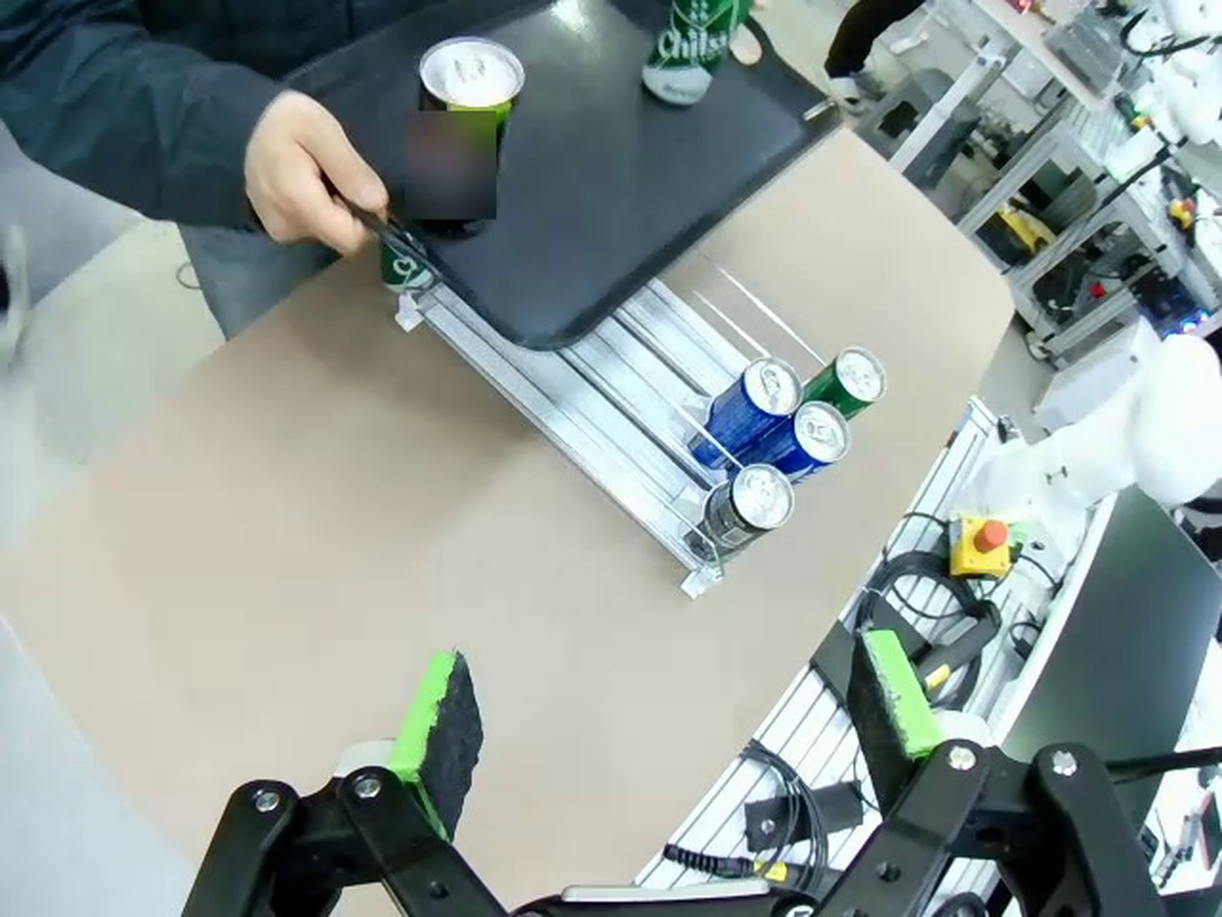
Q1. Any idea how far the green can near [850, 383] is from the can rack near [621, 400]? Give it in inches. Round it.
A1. 8 in

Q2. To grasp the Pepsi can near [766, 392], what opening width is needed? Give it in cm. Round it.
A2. 5 cm

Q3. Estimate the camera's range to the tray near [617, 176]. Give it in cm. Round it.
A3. 53 cm

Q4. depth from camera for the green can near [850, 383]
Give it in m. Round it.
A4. 0.56 m

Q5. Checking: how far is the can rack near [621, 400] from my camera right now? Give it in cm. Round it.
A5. 65 cm

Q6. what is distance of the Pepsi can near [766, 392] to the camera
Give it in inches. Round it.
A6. 21 in

